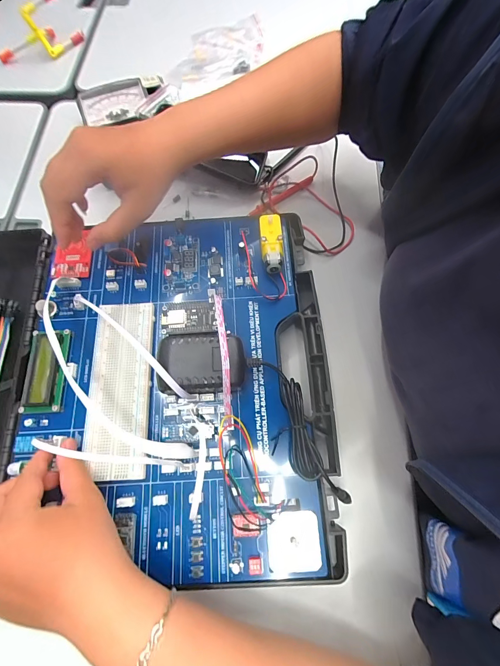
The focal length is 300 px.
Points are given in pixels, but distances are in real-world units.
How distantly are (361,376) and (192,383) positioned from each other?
189 millimetres

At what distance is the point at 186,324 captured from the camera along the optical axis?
29.6 cm

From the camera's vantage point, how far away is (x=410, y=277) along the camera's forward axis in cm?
24.2

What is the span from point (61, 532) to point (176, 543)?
93 mm

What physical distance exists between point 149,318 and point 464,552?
299 mm

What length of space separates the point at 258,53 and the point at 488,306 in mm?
543

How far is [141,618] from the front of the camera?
177 mm

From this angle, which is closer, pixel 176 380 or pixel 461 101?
pixel 461 101

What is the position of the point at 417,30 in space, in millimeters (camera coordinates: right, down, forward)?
(113, -204, 208)

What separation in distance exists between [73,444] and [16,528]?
8.2 cm

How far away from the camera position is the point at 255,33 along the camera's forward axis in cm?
49.1

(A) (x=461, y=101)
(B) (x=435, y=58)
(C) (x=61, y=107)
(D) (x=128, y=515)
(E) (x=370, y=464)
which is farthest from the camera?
(C) (x=61, y=107)

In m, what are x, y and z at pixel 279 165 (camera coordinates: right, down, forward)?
(0.039, -0.224, 0.409)

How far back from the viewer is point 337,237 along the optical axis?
1.245 feet

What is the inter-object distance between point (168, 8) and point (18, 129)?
11.61 inches

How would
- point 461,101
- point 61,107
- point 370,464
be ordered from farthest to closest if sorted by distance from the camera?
point 61,107 → point 370,464 → point 461,101

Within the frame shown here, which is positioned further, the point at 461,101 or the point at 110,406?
the point at 110,406

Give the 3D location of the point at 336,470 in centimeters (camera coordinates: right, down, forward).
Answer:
(7.5, 12.0, 26.3)

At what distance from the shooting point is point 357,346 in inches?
13.62

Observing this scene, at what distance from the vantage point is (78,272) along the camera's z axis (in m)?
0.326

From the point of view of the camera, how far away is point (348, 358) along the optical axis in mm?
344

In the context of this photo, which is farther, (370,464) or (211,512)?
(370,464)

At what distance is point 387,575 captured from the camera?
268mm
